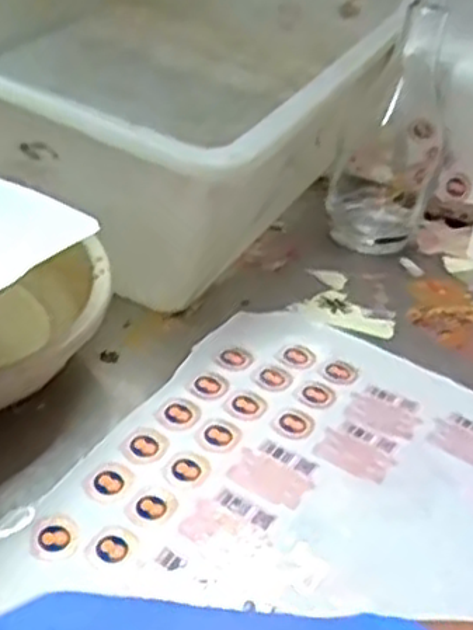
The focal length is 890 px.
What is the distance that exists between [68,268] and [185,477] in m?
0.16

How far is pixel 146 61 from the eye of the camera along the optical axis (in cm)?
85.6

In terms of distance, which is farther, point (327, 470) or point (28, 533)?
point (327, 470)

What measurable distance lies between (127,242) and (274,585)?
0.818ft

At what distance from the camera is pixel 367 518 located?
1.676 feet

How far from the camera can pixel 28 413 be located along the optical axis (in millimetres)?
540

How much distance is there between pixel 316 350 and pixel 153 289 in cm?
12.1

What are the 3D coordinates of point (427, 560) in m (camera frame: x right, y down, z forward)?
(0.105, 0.135, 0.499)

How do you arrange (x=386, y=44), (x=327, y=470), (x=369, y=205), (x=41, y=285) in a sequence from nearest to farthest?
(x=327, y=470), (x=41, y=285), (x=386, y=44), (x=369, y=205)

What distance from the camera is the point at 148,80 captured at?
82.8 centimetres

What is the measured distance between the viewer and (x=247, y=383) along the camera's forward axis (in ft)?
1.90

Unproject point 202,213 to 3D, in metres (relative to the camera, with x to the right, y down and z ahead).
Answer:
(-0.021, -0.062, 0.556)

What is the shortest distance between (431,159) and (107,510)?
42.9 cm

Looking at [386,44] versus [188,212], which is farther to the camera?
[386,44]

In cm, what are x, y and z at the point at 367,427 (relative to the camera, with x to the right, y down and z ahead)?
(8.1, 7.0, 56.5)

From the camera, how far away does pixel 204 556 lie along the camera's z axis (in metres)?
0.47

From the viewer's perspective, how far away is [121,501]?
1.613 ft

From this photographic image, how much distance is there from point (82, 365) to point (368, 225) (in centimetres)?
30.1

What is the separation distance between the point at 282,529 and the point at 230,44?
548 mm

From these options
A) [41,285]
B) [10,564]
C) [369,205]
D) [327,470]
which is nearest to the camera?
[10,564]

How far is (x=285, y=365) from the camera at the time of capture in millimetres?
604

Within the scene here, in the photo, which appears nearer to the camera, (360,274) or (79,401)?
(79,401)

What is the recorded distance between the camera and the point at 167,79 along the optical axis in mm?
833
